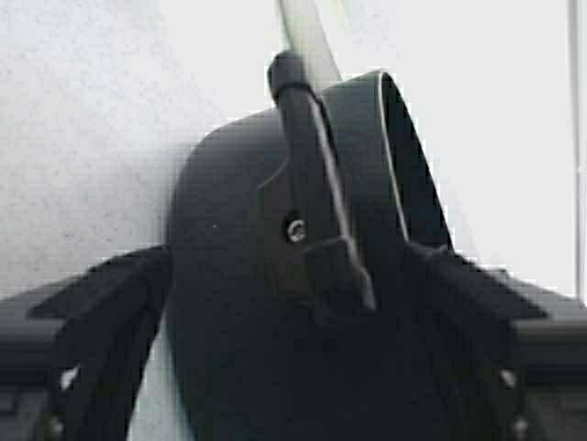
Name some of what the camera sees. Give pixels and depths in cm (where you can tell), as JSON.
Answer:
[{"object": "pot wall", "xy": [230, 349], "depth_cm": 25.1}, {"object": "handle", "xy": [312, 221]}]

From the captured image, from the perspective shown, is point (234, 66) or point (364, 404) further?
point (234, 66)

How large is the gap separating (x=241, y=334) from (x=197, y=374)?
0.029 meters

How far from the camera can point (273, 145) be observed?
276mm

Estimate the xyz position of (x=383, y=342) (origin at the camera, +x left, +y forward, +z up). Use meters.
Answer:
(-0.033, 0.227, -0.039)

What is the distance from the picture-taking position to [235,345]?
0.250 m

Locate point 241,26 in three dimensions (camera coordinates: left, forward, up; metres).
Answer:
(0.043, 0.488, 0.169)

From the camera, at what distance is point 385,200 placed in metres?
0.237

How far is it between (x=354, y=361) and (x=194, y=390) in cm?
7.4

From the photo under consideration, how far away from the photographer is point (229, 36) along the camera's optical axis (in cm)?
45.4

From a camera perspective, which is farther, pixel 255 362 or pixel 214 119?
pixel 214 119

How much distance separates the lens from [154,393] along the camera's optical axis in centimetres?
25.1

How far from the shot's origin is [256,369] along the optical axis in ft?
0.798

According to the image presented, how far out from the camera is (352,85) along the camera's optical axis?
28.9cm

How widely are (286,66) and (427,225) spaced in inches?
11.64

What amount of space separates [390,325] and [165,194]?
13.7 cm

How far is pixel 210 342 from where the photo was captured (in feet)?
0.844
